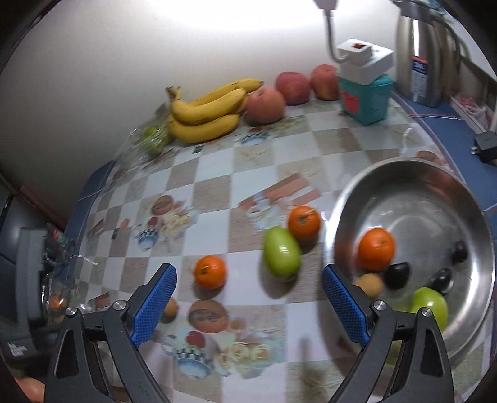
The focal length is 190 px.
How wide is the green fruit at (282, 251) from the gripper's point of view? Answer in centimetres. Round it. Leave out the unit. 3
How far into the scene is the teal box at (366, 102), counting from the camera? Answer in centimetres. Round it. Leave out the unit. 21
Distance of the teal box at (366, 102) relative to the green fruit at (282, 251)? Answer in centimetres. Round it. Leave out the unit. 26
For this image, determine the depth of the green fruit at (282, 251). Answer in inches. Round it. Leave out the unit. 6
